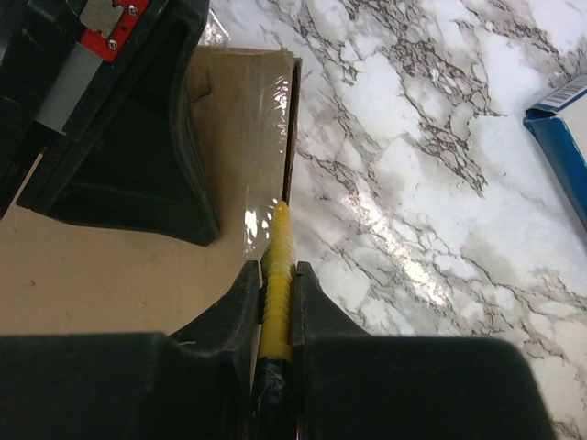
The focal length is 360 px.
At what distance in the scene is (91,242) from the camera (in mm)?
197

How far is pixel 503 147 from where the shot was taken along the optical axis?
0.833 ft

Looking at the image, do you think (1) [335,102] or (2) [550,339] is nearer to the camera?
(1) [335,102]

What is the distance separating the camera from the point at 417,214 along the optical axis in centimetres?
26.1

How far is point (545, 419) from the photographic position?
3.7 cm

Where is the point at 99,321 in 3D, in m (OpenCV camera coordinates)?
(-0.113, 0.057, 0.206)

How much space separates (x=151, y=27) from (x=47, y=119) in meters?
0.041

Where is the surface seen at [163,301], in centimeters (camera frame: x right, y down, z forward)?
(-7.5, 4.5, 20.4)

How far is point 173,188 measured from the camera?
0.153 metres

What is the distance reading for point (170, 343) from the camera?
4.1 cm

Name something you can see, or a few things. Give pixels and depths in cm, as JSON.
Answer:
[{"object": "box", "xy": [110, 274], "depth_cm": 20.1}, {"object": "tape", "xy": [249, 224], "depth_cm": 19.7}]

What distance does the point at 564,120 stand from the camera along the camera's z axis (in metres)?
0.222

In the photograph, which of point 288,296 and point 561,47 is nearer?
point 288,296

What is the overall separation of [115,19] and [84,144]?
0.047 m

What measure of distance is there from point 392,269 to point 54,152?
0.221 metres

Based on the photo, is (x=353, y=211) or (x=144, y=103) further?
(x=353, y=211)

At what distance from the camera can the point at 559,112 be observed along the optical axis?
22.2 centimetres

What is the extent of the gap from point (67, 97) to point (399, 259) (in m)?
0.228
